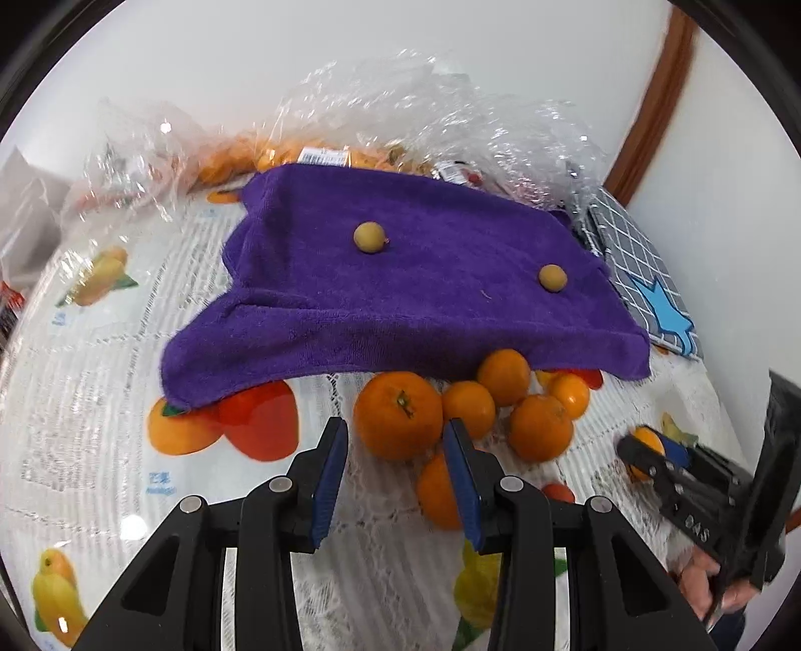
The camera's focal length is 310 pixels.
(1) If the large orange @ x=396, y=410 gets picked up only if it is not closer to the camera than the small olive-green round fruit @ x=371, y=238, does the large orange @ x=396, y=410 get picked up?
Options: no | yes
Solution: no
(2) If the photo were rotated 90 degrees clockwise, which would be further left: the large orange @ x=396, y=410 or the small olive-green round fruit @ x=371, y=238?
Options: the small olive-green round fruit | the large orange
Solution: the large orange
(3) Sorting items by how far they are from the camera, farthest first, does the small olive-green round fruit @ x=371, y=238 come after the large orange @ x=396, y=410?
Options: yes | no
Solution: no
